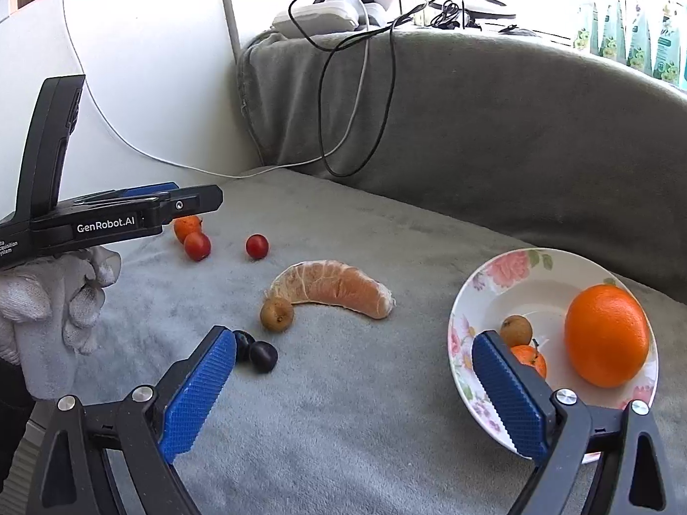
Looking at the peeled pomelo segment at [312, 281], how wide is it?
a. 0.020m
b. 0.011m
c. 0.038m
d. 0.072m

c

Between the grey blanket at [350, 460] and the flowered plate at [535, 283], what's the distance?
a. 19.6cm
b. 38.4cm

a

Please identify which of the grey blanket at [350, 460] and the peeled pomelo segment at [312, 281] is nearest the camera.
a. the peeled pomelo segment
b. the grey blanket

b

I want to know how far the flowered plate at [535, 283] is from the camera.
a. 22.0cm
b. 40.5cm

a

